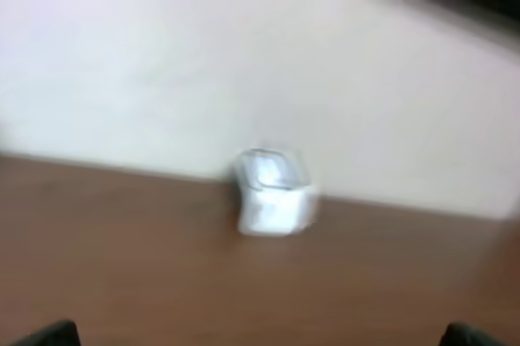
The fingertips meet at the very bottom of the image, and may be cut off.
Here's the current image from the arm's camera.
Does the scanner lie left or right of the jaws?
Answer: Right
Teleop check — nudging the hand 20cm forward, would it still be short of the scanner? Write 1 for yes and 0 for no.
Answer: 1
